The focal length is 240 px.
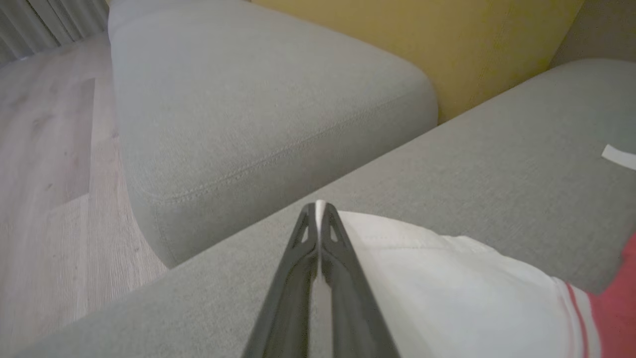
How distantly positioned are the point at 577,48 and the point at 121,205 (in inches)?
50.04

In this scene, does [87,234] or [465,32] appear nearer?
[465,32]

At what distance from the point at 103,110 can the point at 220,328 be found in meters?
1.524

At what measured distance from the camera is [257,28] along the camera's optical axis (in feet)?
1.969

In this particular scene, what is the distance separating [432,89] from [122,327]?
0.557m

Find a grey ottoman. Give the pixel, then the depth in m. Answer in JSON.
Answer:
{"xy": [238, 99], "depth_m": 0.373}

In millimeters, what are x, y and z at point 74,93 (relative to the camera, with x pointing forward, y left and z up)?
(1359, 1434, 566)

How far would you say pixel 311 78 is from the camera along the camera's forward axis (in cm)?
40.3

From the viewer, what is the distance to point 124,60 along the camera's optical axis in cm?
58.7

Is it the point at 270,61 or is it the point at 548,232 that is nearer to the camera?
the point at 548,232

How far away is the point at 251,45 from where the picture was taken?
0.505 metres

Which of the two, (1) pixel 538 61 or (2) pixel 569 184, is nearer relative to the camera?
(2) pixel 569 184

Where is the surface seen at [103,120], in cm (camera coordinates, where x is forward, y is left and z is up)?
(111.3, 101.4, 33.0)

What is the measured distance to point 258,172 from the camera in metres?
0.324

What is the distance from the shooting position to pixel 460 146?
0.256m

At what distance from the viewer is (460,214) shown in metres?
0.193

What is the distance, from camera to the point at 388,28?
1.758 ft

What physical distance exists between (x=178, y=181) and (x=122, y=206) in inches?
24.26
